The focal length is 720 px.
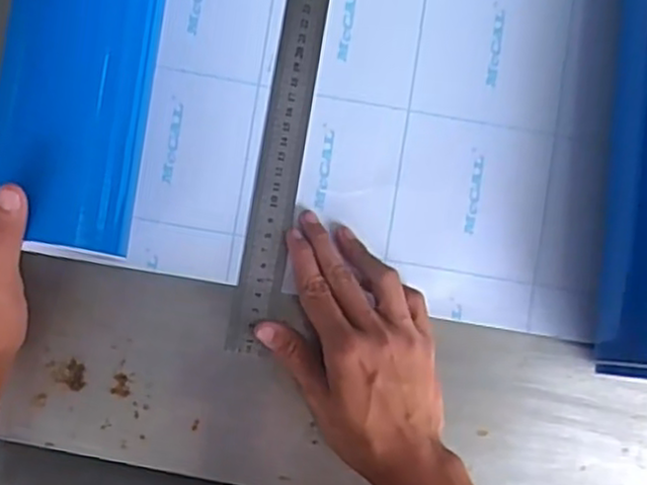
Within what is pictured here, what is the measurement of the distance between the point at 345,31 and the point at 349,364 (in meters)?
0.220

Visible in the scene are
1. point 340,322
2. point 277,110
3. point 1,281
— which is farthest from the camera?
point 277,110

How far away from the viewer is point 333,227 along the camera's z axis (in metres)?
0.467

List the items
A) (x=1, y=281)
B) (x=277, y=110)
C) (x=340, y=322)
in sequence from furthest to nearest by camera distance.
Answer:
(x=277, y=110) > (x=340, y=322) > (x=1, y=281)

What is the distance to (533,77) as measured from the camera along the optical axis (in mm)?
498

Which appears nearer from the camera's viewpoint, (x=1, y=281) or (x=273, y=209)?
(x=1, y=281)

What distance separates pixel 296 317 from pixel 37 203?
17.2 centimetres

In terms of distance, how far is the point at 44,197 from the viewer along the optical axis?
384 mm

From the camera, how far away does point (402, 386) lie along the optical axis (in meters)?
0.424

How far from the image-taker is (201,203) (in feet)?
1.503

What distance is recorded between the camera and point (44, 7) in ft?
1.300

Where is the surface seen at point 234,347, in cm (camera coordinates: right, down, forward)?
(-5.7, 6.7, 45.2)

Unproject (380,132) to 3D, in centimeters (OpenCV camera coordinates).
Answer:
(3.7, -7.2, 48.0)

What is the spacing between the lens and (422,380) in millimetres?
436

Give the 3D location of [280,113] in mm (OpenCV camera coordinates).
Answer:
(-29, -84, 471)

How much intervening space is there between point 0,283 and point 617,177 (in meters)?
0.368

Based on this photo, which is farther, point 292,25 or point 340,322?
point 292,25

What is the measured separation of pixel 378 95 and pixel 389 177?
54 millimetres

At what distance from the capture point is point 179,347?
17.66 inches

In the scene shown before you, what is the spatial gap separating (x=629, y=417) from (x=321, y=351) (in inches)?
8.37

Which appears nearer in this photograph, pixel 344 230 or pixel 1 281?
pixel 1 281

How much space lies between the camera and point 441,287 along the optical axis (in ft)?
1.559

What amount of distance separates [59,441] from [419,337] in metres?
0.232
